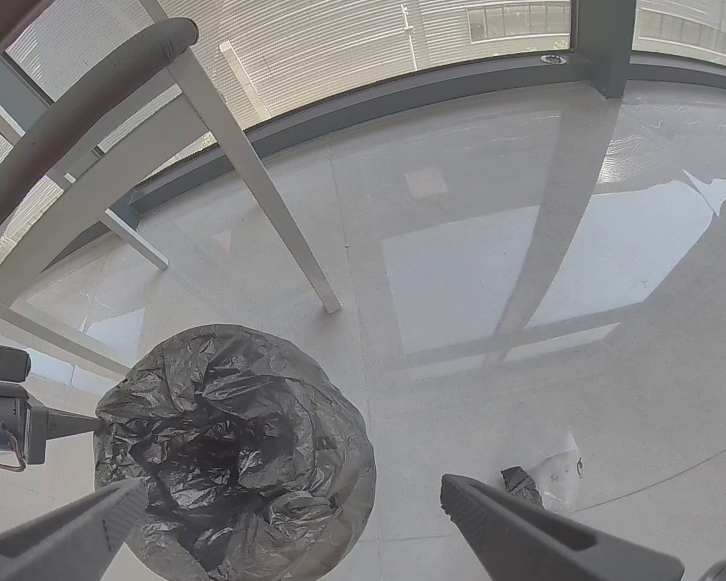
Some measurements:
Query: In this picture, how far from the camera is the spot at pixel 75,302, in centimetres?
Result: 74.7 cm
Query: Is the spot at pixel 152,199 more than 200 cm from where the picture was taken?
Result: no
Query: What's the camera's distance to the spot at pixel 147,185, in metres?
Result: 0.827 m
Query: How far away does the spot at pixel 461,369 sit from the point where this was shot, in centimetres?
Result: 43.8 cm
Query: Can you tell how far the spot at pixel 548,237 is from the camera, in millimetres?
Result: 517 mm
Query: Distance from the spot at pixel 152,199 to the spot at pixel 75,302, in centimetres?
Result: 43.8 cm
